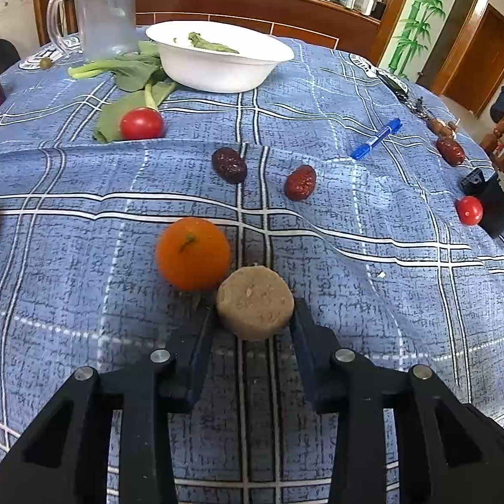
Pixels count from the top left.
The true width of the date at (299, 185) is two centimetres.
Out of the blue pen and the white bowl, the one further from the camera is the blue pen.
